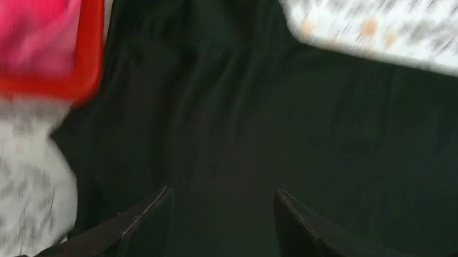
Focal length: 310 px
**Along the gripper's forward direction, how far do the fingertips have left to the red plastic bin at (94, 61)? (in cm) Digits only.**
8.6

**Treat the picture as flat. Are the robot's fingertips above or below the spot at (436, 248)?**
above

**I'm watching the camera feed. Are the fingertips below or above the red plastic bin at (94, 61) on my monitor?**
below

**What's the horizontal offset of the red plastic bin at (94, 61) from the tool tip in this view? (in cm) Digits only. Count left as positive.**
7.9

